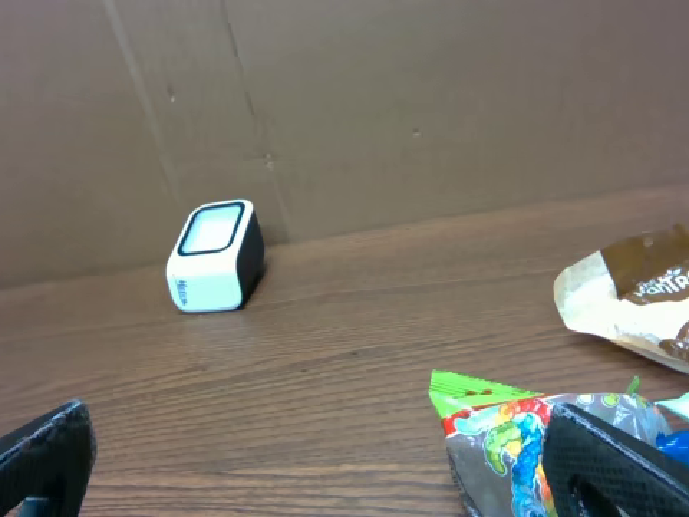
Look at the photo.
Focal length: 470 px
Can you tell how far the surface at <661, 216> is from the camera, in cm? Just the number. 51.6
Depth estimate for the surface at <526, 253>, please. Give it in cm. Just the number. 50.3
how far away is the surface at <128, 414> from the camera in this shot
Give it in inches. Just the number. 15.6
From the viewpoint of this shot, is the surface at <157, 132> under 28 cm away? No
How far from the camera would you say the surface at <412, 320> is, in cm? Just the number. 43.8
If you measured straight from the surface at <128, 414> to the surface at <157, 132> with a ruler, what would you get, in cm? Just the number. 38.0
